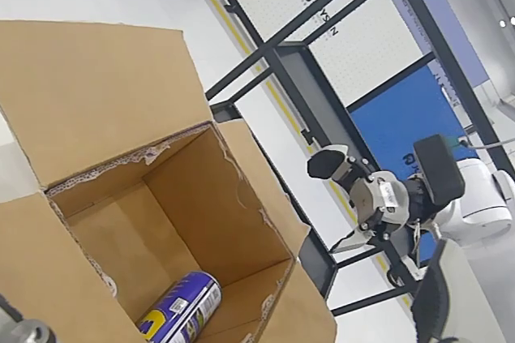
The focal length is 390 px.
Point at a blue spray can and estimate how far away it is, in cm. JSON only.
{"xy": [180, 317], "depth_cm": 46.2}
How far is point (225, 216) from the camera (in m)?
0.58
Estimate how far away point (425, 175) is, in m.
0.40
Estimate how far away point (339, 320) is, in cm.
242.6
